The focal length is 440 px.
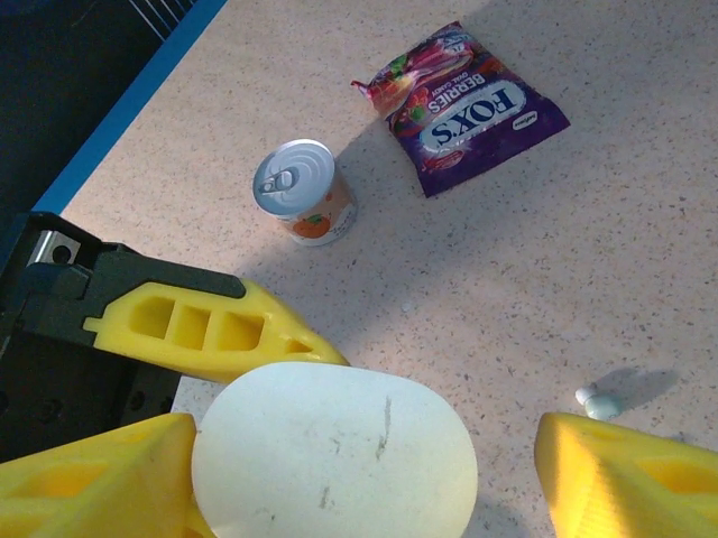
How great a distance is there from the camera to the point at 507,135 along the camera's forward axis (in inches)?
14.70

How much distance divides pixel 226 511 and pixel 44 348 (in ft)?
0.234

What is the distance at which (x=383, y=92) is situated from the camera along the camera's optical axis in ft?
1.343

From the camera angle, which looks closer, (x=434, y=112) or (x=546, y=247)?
(x=546, y=247)

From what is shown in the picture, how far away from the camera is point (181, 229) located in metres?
0.470

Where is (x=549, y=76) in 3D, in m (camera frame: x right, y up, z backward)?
(0.173, 0.180, -0.399)

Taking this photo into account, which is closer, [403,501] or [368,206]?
[403,501]

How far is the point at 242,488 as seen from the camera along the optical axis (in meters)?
0.088

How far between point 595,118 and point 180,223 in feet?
1.362

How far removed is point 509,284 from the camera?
0.338 meters

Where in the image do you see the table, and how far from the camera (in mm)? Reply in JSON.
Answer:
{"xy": [628, 223], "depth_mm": 327}

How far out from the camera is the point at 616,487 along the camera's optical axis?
68 millimetres

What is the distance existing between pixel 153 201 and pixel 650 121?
1.630 feet

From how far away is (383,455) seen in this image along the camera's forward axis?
0.090 metres

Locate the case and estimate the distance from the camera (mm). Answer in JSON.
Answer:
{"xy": [336, 448], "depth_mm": 90}

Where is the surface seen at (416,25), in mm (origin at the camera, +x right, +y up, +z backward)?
(62, 272, -478)

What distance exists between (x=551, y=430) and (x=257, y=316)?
73 mm

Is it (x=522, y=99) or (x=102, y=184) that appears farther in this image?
(x=102, y=184)

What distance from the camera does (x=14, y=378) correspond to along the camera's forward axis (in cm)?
11.0
